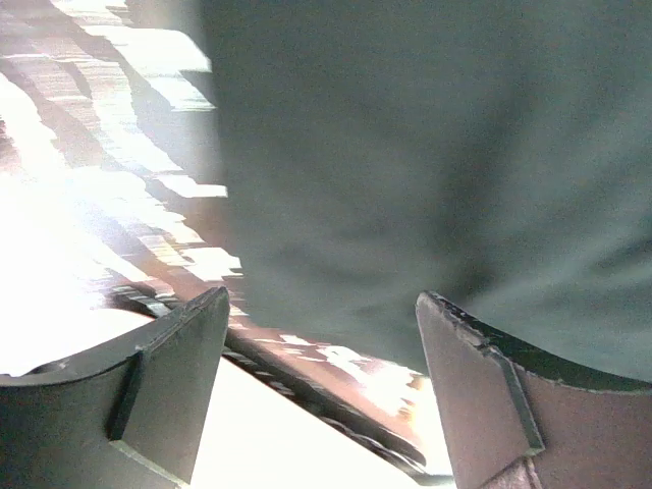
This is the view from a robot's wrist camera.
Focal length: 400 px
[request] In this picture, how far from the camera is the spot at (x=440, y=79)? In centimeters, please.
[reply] around 12.4 centimeters
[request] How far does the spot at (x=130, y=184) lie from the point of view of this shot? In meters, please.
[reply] around 0.221 meters
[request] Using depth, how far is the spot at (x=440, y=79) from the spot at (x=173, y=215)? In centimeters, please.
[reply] around 16.5 centimeters
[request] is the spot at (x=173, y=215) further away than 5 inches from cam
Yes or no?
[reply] yes
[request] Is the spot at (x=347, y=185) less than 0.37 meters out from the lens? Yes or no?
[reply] yes
